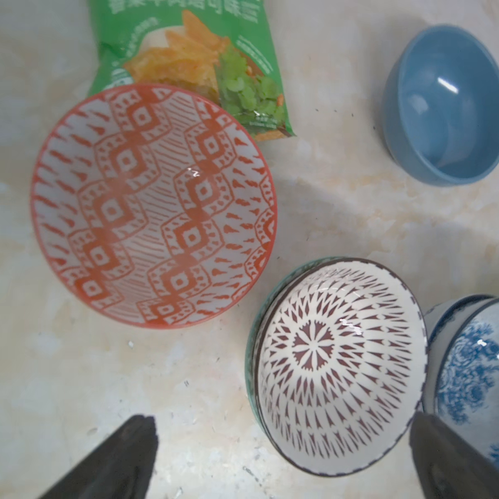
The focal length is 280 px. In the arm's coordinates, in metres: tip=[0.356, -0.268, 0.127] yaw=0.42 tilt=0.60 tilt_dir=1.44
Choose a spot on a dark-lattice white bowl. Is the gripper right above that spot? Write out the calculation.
Dark-lattice white bowl: pixel (338, 367)
Going straight down, the gripper lands at: (218, 340)
Offset right in the image ~ 0.080 m
Offset up in the image ~ -0.018 m
Image right, in the arm's axes = (cos(yaw), sin(yaw)) = (cos(0.42), sin(0.42)) = (0.913, 0.408)
Image up, in the arm's axes = (-sin(yaw), cos(yaw)) = (-0.408, 0.913)
Move = offset right * image right + offset up * image up = 0.080 * (0.913, 0.408) + (-0.018) * (-0.408, 0.913) = (0.080, 0.016) m
Target = tip + move = (0.356, -0.268) + (0.080, 0.016) = (0.436, -0.252) m
Length of the move = sqrt(0.080**2 + 0.016**2) = 0.082 m
Lined up (within 0.02 m)? 0.082 >= 0.02, so no
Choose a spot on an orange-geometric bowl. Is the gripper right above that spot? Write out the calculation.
Orange-geometric bowl: pixel (152, 205)
Going straight down, the gripper lands at: (218, 340)
Offset right in the image ~ -0.043 m
Offset up in the image ~ 0.083 m
Image right, in the arm's axes = (cos(yaw), sin(yaw)) = (cos(0.42), sin(0.42)) = (0.913, 0.408)
Image up, in the arm's axes = (-sin(yaw), cos(yaw)) = (-0.408, 0.913)
Move = offset right * image right + offset up * image up = -0.043 * (0.913, 0.408) + 0.083 * (-0.408, 0.913) = (-0.073, 0.058) m
Target = tip + move = (0.356, -0.268) + (-0.073, 0.058) = (0.283, -0.210) m
Length of the move = sqrt((-0.073)**2 + 0.058**2) = 0.093 m
Lined up (within 0.02 m)? 0.093 >= 0.02, so no
